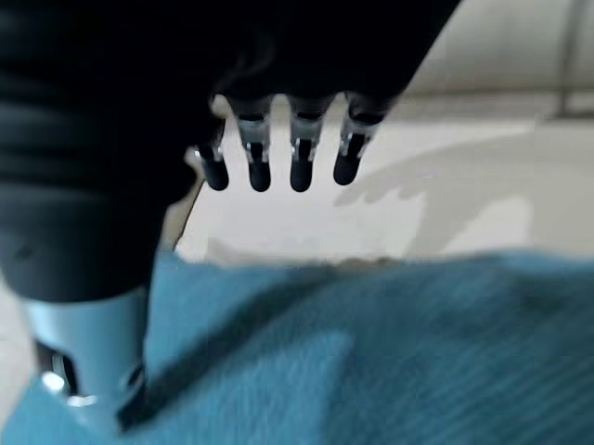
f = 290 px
Prompt: closest to cam between the spot at pixel x=356, y=99 and the spot at pixel x=465, y=412?
Response: Looking at the spot at pixel x=356, y=99 and the spot at pixel x=465, y=412, what sits nearer the lens is the spot at pixel x=465, y=412.

Prompt: The spot at pixel x=379, y=324 closer than 60 mm to the lens? (Y/N)
Response: N.

Prompt: How far does the camera sit from the spot at pixel x=557, y=379?
Response: The distance between the lens and the spot at pixel x=557, y=379 is 69 mm.

Prompt: How far do you reckon the spot at pixel x=549, y=317 is from the spot at pixel x=356, y=99?
Response: Taking depth into account, the spot at pixel x=549, y=317 and the spot at pixel x=356, y=99 are 86 mm apart.

Prompt: Work out how far the spot at pixel x=123, y=294 is from the camera's viewpoint.
Response: Measured from the camera, the spot at pixel x=123, y=294 is 60 mm away.

Prompt: Estimate the distance between the camera and the spot at pixel x=551, y=299.
Response: From the viewpoint of this photo, the spot at pixel x=551, y=299 is 86 mm away.

